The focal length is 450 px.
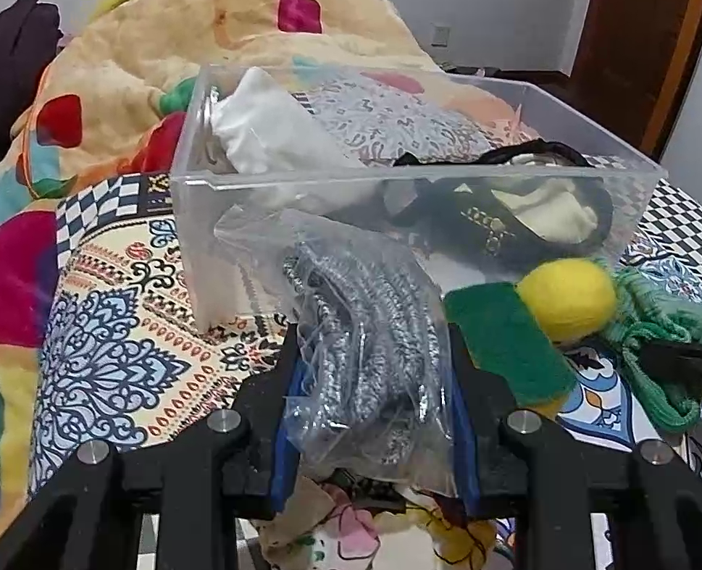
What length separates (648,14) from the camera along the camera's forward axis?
4.577 ft

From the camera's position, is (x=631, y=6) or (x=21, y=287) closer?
(x=21, y=287)

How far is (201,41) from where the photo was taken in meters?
0.62

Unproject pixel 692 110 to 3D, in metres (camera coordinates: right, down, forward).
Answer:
(1.033, -0.491, 0.973)

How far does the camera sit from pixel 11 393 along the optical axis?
0.29 metres

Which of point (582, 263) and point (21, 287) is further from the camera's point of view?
point (21, 287)

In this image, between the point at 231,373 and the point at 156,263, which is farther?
the point at 156,263

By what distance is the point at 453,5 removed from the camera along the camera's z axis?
1.60 m

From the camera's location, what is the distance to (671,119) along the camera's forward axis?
1.05 metres

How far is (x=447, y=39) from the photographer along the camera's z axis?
172.7 cm

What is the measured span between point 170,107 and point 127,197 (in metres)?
0.37

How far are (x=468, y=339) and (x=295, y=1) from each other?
74.7 centimetres

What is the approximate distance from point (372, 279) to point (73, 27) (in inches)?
64.19

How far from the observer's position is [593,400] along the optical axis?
176 millimetres

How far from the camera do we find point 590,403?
17.5 centimetres

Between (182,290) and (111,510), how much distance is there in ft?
0.52

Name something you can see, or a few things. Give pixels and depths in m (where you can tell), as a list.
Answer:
- white cloth bag [266,127]: 0.209 m
- quilt-covered bed [245,25]: 0.646 m
- clear plastic bin [418,185]

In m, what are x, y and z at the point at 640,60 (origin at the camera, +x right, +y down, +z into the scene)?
(1.345, -1.000, 1.546)
